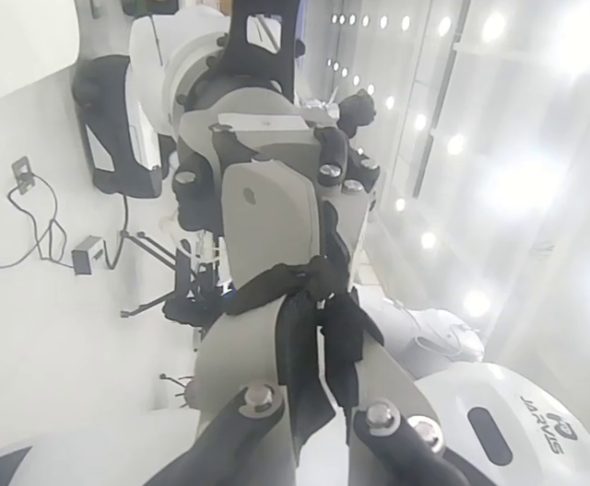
Question: depth of pixel (164, 356)
Answer: About 3.85 meters.

Question: What's the z-distance of pixel (12, 416) from the camera?
Answer: About 1.58 meters.

Question: Estimate how far pixel (411, 38) lies from pixel (12, 416) in the physical scene.
Answer: About 8.22 meters.

Question: Could you check which is nearer to the camera, pixel (566, 183) or pixel (419, 186)?
Answer: Pixel (566, 183).

Question: What's the camera depth reading for pixel (264, 423)?
Answer: About 0.08 meters.

Question: Does pixel (411, 38) fall at a range of less than 20 meters from the camera? Answer yes or no.
Answer: Yes.

